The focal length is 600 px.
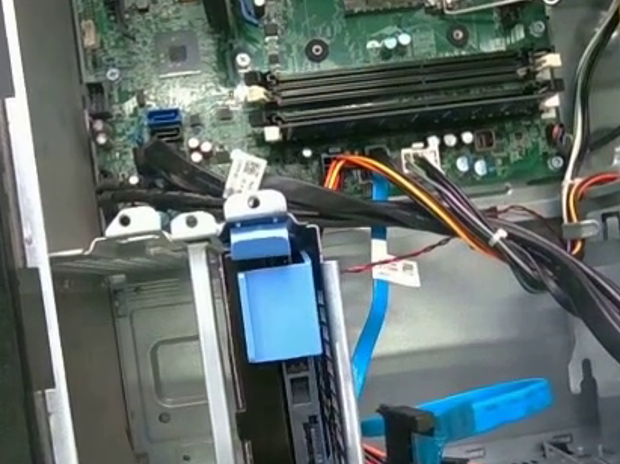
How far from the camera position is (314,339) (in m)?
0.17

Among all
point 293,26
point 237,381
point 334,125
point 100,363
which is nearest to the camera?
point 237,381

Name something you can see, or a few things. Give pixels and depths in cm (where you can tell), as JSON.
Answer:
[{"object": "disk", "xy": [273, 312], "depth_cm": 16.6}, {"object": "blue data cable", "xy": [481, 406]}]

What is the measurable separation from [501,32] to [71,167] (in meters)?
0.23

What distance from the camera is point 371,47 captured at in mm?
321

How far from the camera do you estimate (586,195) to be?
300 millimetres

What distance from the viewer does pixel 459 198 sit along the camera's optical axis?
0.873 ft

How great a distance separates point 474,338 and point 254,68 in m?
0.19

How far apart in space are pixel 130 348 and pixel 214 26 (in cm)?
16.8

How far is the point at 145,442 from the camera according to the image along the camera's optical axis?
0.999 feet

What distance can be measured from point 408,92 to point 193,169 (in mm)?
125

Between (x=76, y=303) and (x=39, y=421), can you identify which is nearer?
(x=39, y=421)

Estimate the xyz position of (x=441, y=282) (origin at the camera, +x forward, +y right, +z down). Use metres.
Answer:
(0.332, 0.073, 0.028)

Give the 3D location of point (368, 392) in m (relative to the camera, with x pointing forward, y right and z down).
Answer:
(0.322, 0.032, 0.088)

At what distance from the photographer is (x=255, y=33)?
317 millimetres

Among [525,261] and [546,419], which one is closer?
[525,261]

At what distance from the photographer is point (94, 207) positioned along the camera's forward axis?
0.940ft

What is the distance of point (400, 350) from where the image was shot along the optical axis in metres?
0.33
